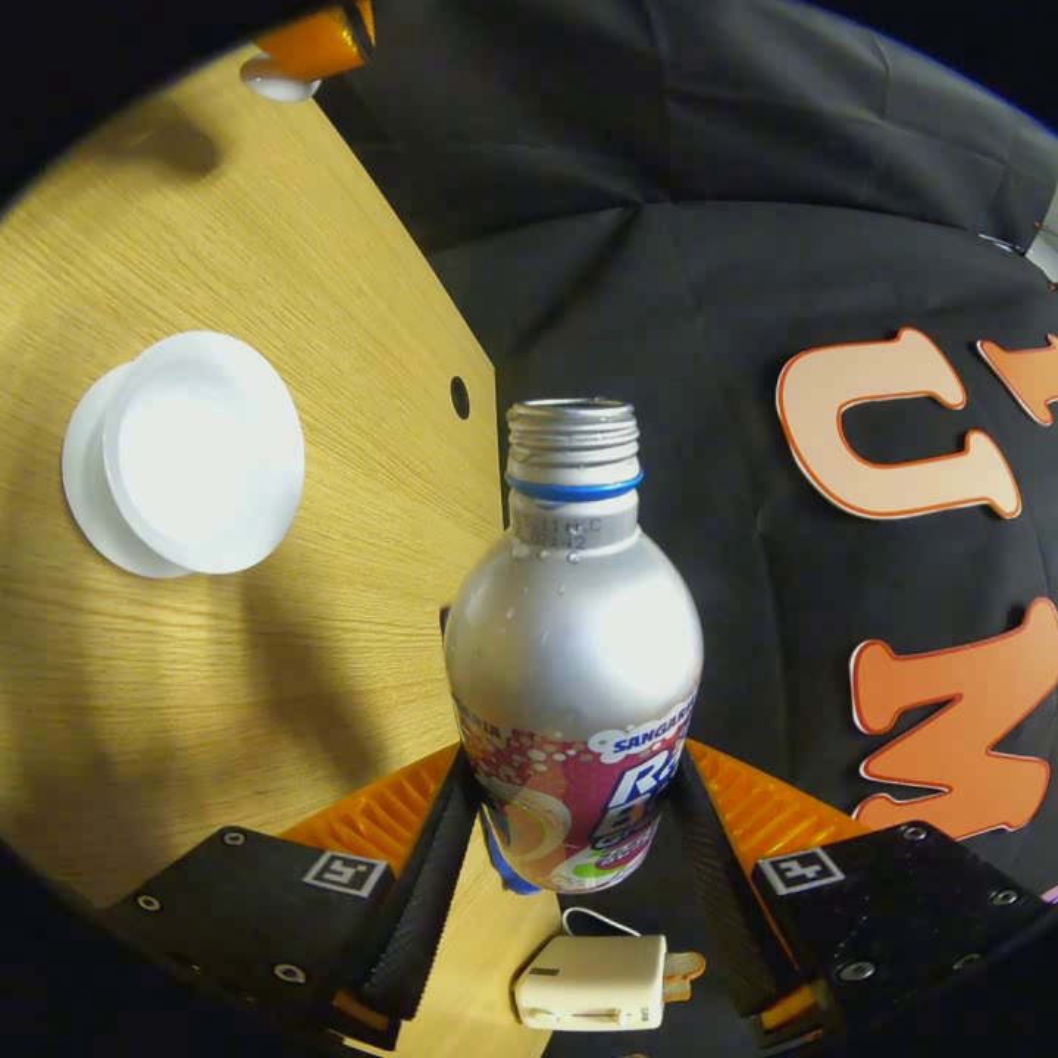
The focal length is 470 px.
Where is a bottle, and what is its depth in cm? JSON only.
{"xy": [573, 626], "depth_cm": 9.0}
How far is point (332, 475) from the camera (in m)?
0.32
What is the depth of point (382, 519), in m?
0.38
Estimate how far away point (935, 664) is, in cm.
40.0
